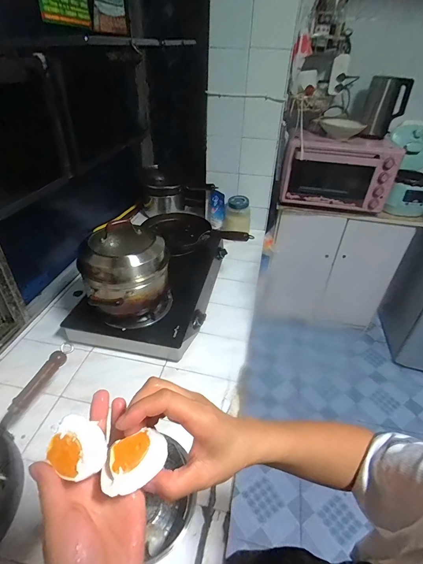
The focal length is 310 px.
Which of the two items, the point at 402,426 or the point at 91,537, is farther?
the point at 402,426

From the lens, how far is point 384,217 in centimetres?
160.9

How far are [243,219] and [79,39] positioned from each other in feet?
2.85

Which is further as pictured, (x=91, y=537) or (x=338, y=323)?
(x=338, y=323)

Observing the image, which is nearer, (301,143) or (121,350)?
(121,350)

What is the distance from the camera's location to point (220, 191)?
137.2 centimetres

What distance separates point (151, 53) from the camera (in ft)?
3.96

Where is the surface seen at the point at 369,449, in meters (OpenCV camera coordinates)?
(0.188, 0.199, 0.365)

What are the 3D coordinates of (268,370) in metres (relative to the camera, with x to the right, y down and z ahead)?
(0.310, 0.487, 1.682)

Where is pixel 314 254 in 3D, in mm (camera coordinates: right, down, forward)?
(593, -159, 1758)

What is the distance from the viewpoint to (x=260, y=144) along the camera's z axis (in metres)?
1.21

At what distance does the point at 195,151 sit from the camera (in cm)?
134.1

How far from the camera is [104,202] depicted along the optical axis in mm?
1429

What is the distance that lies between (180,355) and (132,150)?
3.302 ft

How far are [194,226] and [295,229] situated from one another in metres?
0.68

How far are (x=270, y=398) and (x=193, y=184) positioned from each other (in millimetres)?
1105

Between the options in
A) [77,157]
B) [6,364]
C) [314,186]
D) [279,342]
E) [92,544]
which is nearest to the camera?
[92,544]

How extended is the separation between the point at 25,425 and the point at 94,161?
108.3 centimetres

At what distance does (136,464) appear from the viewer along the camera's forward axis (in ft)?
0.85

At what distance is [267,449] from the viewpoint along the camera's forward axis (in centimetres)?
31.2

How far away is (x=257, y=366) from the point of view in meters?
1.67

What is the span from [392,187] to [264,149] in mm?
794

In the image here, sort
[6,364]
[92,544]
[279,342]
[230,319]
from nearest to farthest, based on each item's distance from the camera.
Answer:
[92,544] < [6,364] < [230,319] < [279,342]
